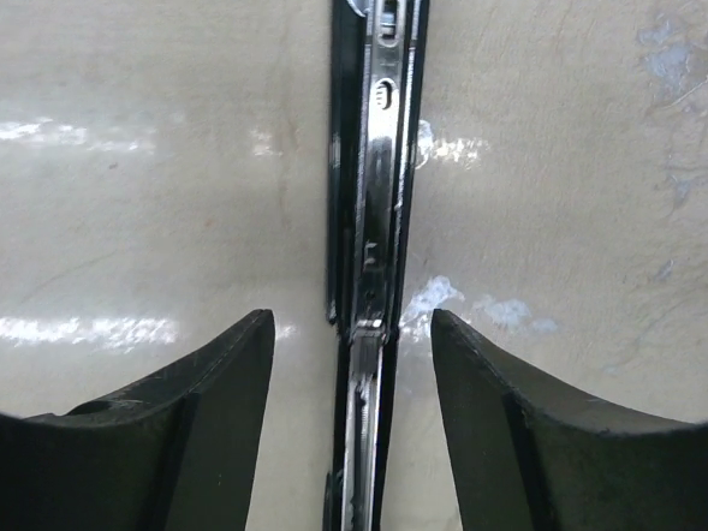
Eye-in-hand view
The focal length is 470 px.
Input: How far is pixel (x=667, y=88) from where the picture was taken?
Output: 19.4 cm.
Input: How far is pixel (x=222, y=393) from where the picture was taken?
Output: 9.3 cm.
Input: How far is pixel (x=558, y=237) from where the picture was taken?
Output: 20.6 cm.
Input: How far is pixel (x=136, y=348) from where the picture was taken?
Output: 20.0 cm.
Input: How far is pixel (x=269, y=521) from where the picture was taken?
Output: 22.9 cm.
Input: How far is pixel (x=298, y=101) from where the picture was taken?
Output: 18.2 cm.
